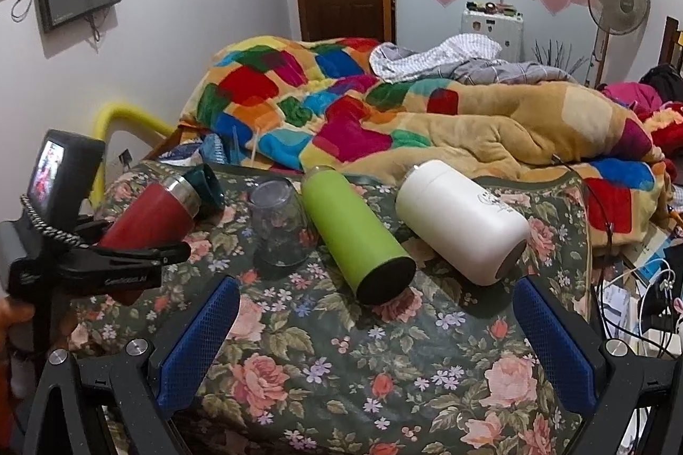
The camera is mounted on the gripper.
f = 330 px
Q: If a cloth is pulled across the picture starting from the right edge, which gets covered first: the red cup or the green bottle at pixel (357, 238)?
A: the green bottle
Q: If this photo were mirrored left to right, would the red cup end up on the right half?
A: yes
